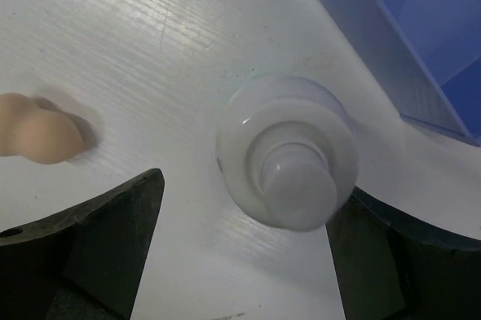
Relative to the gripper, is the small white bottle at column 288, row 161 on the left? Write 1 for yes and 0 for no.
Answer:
0
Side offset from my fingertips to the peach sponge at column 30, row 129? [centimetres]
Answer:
12.5 left
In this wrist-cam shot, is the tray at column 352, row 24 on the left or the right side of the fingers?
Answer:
right
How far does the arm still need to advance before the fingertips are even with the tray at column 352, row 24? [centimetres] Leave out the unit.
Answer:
7.9
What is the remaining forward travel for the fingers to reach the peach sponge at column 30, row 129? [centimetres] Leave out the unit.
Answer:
4.1
